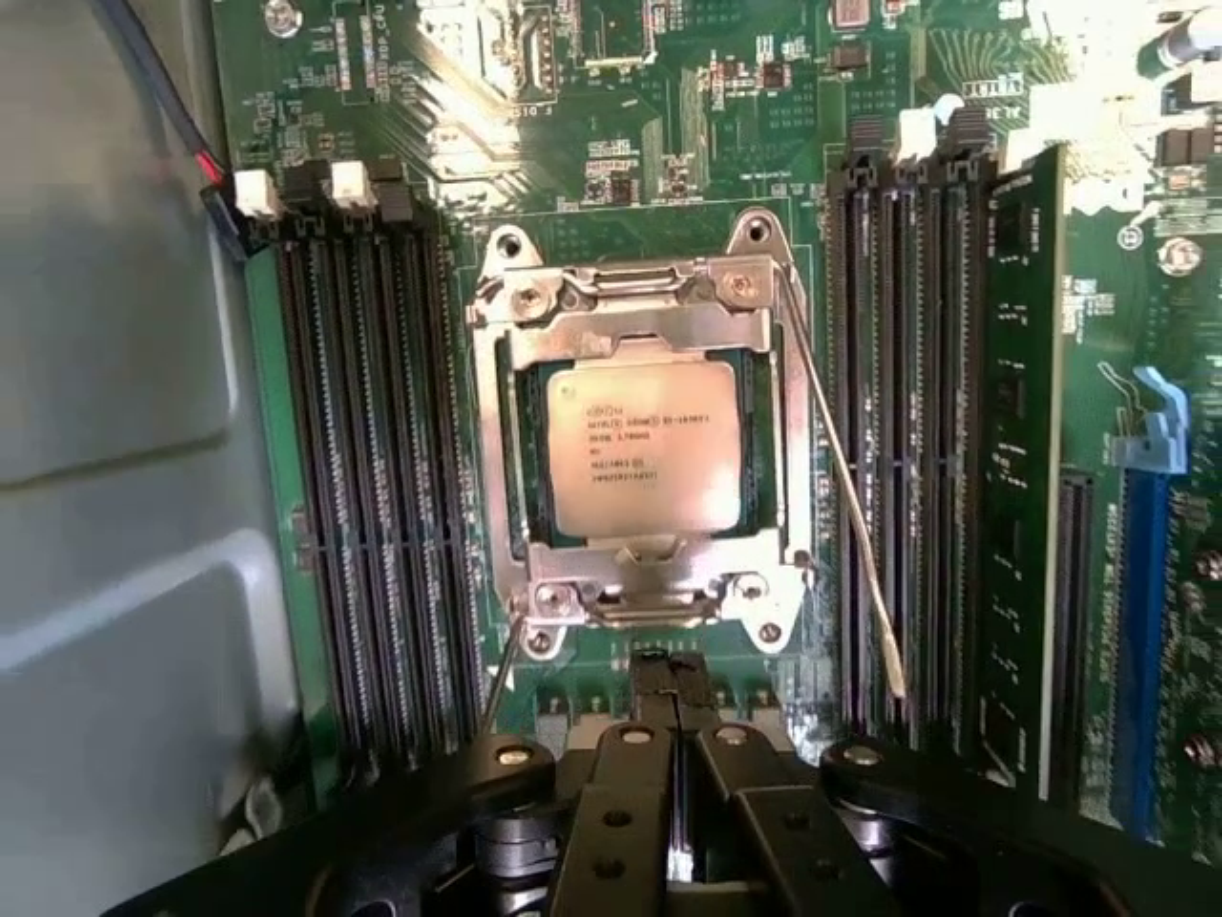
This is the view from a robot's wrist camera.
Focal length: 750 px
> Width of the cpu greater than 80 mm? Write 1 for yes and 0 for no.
0
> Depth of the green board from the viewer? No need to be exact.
~166 mm
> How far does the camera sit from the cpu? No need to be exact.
~169 mm
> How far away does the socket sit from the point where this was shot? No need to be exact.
~176 mm
